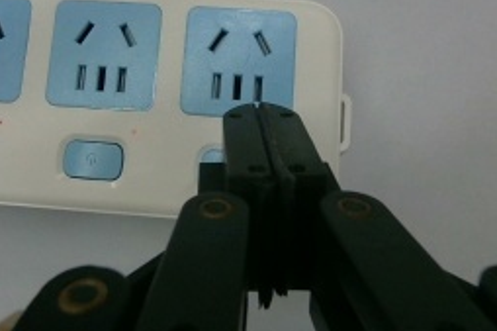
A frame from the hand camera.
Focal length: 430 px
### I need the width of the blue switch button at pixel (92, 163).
1.1 cm or so.

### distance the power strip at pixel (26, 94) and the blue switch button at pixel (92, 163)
My estimate is 3.0 cm.

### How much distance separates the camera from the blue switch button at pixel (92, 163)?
12.9 cm.

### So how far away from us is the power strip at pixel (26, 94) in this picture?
13.2 cm from the camera.

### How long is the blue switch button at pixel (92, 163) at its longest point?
around 1.7 cm

